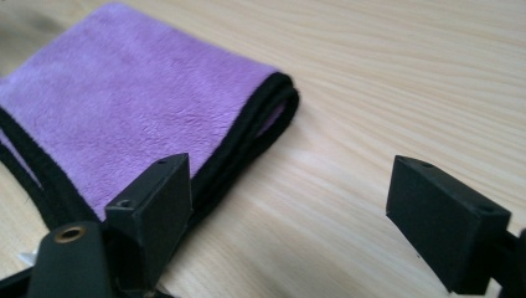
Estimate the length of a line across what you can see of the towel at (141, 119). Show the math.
Physical size ≈ 15.7 cm
Edge pixels: (33, 200), (231, 52)
Apparent size = sqrt((231 - 33)^2 + (200 - 52)^2) = 247 px
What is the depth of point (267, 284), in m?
0.126
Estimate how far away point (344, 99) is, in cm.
19.2
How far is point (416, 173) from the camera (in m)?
0.083
